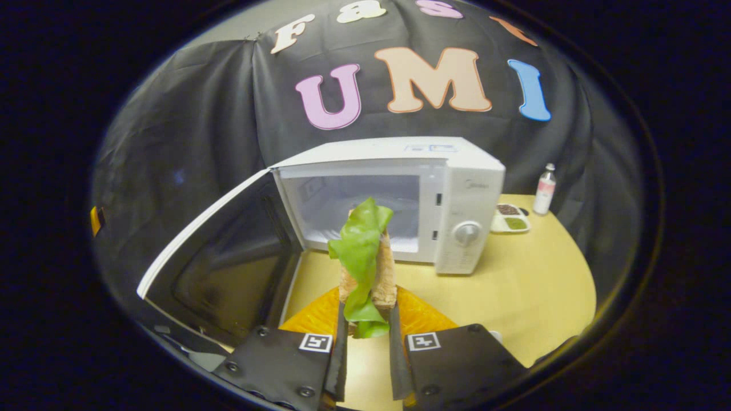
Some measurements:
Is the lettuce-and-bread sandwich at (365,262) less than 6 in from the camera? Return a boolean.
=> True
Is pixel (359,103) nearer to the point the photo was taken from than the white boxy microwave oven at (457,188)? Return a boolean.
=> False
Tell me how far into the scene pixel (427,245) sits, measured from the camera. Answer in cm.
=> 34.7 cm
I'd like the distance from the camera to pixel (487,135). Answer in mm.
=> 501 mm
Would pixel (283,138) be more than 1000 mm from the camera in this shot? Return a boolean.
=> False
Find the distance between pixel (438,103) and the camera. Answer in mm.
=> 497 mm
